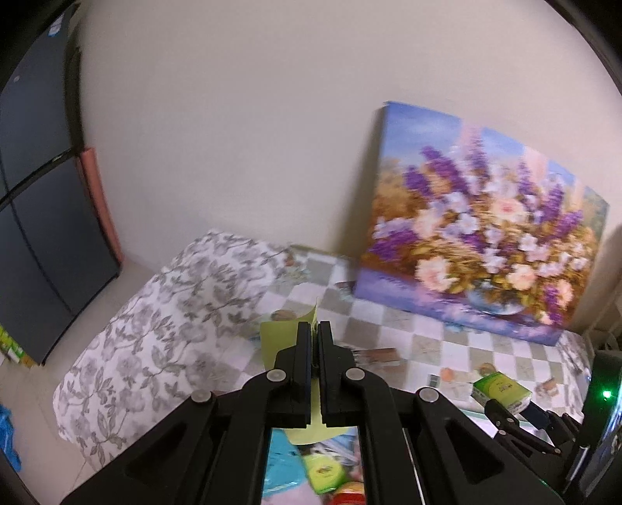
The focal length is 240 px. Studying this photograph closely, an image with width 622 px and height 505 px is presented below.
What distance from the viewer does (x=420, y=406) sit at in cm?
5.9

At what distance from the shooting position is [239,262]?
0.584 meters

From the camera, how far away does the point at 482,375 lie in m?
0.337

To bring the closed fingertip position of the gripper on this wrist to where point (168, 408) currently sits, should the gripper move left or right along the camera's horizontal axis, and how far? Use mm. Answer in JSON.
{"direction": "left", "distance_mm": 236}

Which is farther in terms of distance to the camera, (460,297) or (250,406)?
(460,297)

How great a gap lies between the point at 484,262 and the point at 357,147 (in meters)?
0.342

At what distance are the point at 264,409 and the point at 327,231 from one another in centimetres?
53.4

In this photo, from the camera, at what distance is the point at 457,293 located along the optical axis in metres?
0.413

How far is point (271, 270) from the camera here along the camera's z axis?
561 mm

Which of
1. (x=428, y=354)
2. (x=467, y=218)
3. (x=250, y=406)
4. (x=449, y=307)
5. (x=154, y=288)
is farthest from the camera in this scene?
(x=154, y=288)

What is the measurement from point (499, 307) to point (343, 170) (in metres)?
0.450

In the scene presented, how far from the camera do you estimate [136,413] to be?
0.890 feet

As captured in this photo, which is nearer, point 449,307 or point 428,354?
point 428,354

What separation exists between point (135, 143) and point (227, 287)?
2.329 feet

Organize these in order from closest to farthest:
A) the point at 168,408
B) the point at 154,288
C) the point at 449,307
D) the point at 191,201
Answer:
the point at 168,408, the point at 449,307, the point at 154,288, the point at 191,201

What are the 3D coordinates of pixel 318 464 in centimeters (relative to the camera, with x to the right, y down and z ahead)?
(1.1, 26.2, 23.6)

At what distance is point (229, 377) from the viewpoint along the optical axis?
14.00 inches

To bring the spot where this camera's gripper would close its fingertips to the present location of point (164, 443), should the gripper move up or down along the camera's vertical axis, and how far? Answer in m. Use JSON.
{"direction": "down", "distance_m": 0.016}

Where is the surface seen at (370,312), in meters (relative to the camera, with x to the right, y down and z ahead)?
(0.124, 0.092, 0.469)

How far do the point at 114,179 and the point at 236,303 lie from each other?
996 millimetres

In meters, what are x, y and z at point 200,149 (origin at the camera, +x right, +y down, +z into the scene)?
(-0.311, -0.333, 0.563)

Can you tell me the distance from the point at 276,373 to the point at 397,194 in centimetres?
39.6

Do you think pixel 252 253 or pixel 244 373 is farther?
pixel 252 253

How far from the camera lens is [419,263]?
1.388 feet

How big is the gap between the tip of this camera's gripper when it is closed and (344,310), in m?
0.353

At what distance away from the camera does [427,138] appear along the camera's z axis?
1.103ft

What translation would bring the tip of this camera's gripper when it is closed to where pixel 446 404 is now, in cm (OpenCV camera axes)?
(4.3, 0.9, -7.3)
